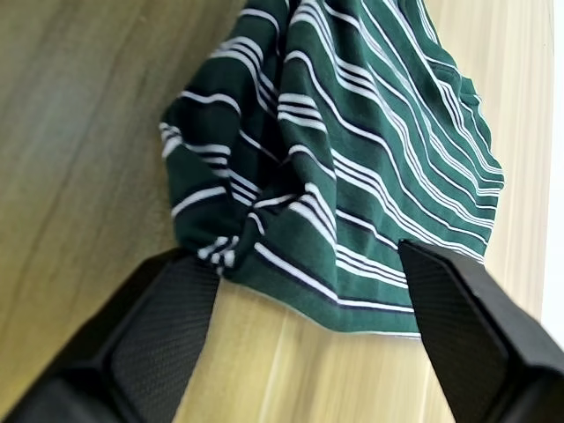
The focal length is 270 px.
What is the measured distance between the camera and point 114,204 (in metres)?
0.094

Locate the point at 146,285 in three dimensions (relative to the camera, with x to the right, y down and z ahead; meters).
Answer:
(-0.033, 0.015, 0.064)

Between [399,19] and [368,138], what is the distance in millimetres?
107

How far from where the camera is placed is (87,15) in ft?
0.302

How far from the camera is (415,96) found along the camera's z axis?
19.6 centimetres

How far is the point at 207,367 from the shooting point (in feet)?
0.369

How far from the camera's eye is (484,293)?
0.061m

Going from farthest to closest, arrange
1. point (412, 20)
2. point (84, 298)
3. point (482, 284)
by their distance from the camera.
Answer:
point (412, 20) → point (84, 298) → point (482, 284)

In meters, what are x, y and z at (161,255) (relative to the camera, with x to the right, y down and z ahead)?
(-0.034, 0.008, 0.073)

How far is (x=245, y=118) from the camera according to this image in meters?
0.101

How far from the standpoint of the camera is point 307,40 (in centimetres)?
11.5

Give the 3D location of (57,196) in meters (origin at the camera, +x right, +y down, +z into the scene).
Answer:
(-0.074, -0.009, 0.086)

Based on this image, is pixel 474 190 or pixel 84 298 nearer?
pixel 84 298

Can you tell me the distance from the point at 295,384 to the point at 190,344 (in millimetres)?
86

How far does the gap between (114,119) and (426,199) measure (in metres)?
0.206

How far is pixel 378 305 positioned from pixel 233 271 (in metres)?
0.103

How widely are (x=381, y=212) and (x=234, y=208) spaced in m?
0.098

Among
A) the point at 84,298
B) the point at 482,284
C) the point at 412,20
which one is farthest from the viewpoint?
the point at 412,20

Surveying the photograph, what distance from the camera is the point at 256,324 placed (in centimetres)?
12.6

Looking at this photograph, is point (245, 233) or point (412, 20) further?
point (412, 20)

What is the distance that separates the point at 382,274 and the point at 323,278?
0.067m

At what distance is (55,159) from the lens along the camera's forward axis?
8.7 centimetres

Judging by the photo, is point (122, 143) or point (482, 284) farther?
point (122, 143)
